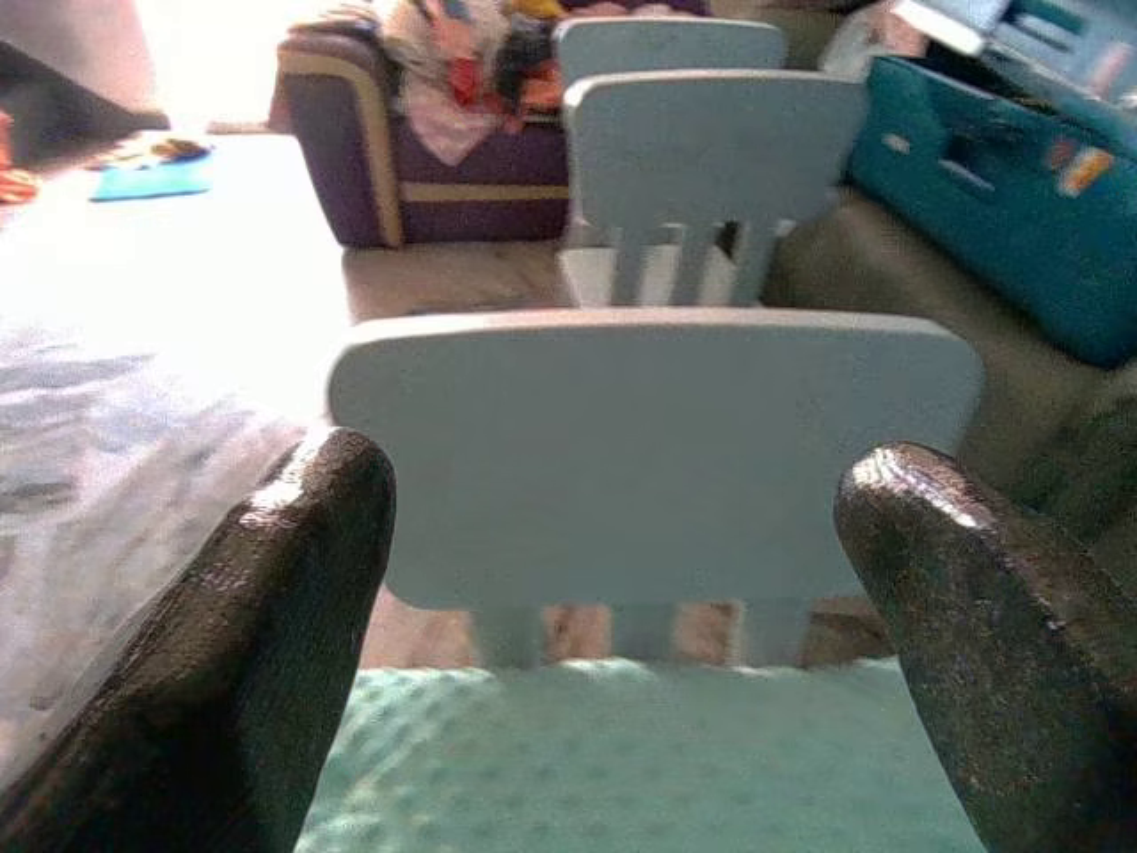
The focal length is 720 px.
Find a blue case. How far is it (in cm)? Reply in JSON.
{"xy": [1049, 185], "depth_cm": 73.3}
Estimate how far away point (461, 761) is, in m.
0.391
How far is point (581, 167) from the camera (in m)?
0.879
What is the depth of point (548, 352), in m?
0.388
